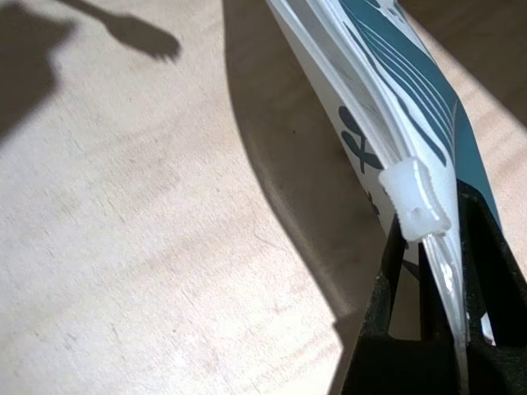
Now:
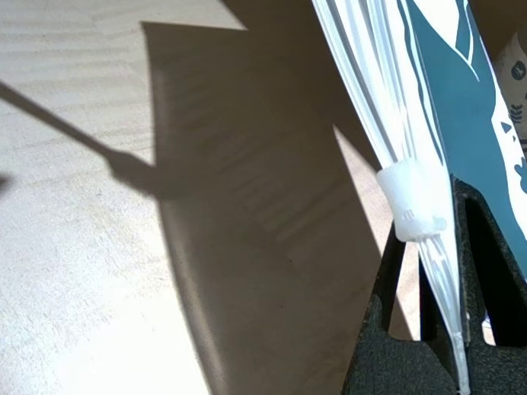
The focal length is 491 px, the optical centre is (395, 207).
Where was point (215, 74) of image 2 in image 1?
out of view
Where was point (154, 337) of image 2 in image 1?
[125, 228]
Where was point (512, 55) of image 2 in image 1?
out of view
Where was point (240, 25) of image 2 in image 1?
out of view
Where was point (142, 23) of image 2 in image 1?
out of view
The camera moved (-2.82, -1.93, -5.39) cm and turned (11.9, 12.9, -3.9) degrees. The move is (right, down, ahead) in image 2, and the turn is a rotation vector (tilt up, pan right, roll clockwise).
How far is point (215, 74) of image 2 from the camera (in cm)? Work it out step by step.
In image 1: out of view, so can't triangulate
Estimated depth ≈ 26.6 cm
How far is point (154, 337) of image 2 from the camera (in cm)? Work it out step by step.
In image 1: (125, 228)
Lens distortion: small
With the camera's turn undone = (125, 228) rotated by (-11.9, -12.9, 3.9) degrees = (-60, 319)
Disparity in x = -60 - 154 = -214 px
Pixels from centre = -60 - 395 = -455 px
Depth = (focal length × move right - pixels from centre × move ahead) / disparity = (491 × (-2.82) - (-455) × (-5.39)) / (-214) = (-1384.62 - 2452.45) / (-214) = -3837.07 / (-214) = 17.9 cm
